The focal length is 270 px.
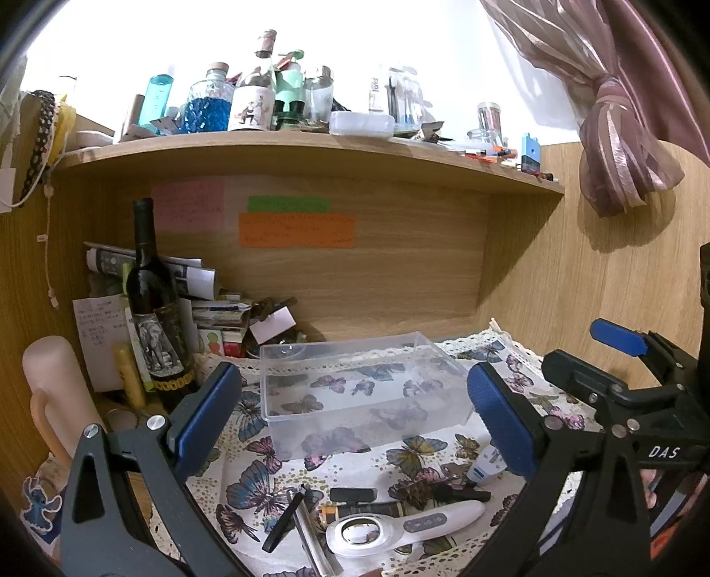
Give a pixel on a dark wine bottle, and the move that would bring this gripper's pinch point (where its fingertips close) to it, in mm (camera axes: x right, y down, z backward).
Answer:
(155,311), offset (-232, -7, -125)

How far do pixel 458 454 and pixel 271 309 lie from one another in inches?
13.56

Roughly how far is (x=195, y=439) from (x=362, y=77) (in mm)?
568

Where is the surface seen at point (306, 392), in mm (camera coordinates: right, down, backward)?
(-73, 157, -384)

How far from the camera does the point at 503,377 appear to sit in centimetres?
42.1

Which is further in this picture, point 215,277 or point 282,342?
point 282,342

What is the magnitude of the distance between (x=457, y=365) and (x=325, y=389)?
198 mm

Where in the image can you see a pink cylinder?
(58,391)

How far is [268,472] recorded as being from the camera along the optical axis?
232mm

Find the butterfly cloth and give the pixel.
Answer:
(266, 444)

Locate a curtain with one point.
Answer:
(621, 133)

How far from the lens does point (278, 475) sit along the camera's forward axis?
232 mm

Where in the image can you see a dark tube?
[364,511]

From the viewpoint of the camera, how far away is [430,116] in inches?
19.27

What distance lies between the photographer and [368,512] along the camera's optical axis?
7.35 inches

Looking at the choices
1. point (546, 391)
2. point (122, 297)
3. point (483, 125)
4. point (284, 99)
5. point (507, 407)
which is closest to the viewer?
point (507, 407)

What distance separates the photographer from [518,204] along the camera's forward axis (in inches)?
18.28

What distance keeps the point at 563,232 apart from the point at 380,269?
356mm

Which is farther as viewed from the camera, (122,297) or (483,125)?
(483,125)

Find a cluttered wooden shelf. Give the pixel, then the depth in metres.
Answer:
[311,151], 0.265 metres

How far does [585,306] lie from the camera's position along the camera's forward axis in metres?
0.328

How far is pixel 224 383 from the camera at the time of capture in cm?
9.0

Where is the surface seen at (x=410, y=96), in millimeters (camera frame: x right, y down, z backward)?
(104, -358, -417)
